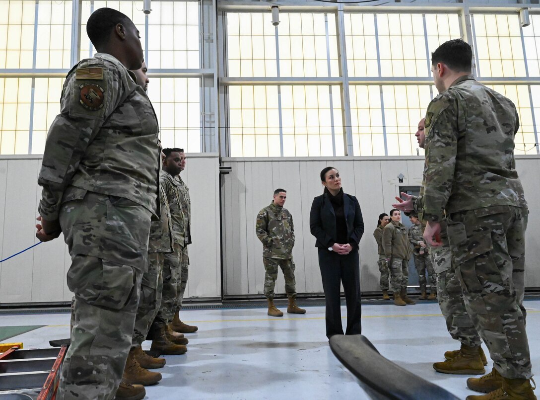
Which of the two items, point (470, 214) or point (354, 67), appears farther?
point (354, 67)

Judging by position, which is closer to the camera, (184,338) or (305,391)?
(305,391)

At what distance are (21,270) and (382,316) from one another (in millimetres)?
7492

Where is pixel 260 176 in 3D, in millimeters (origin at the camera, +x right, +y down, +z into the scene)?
(-220, -571, 9820)

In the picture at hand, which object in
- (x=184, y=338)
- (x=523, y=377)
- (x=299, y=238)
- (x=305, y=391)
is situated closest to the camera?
(x=523, y=377)

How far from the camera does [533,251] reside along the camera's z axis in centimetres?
981

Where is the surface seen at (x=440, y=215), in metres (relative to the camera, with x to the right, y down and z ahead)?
(0.95, 0.09, 2.27)

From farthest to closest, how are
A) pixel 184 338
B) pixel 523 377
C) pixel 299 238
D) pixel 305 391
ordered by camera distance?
pixel 299 238
pixel 184 338
pixel 305 391
pixel 523 377

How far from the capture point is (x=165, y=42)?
1030 cm

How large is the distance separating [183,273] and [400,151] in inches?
294

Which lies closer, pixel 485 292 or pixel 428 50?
pixel 485 292

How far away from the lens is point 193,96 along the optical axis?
10.1m

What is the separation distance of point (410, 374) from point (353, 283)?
3493mm

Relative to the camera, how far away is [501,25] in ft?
37.0

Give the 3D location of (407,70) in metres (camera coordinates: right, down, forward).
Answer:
(3.69, -3.47, 10.97)

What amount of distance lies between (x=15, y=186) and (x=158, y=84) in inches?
157

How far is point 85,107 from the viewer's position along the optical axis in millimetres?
1578

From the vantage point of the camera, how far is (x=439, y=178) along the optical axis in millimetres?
2234

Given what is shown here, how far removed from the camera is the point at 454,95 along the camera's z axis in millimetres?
2338

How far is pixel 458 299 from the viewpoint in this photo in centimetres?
295

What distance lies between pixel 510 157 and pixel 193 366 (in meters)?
2.71

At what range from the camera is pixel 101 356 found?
4.81ft

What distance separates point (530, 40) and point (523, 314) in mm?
11901
